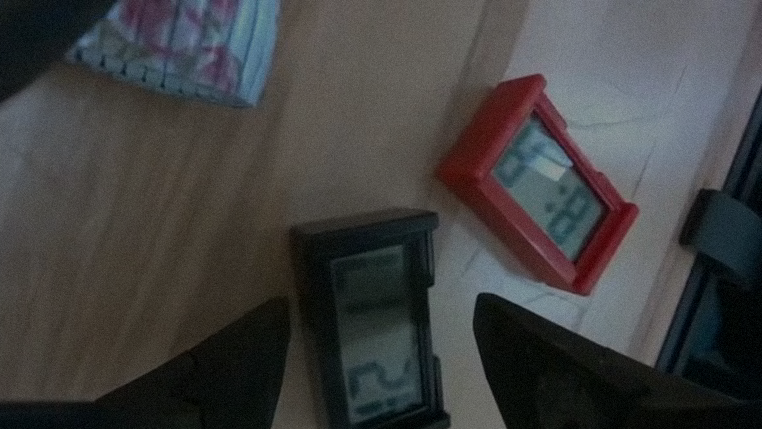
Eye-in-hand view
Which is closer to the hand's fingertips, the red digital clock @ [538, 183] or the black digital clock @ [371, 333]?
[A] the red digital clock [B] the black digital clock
[B] the black digital clock
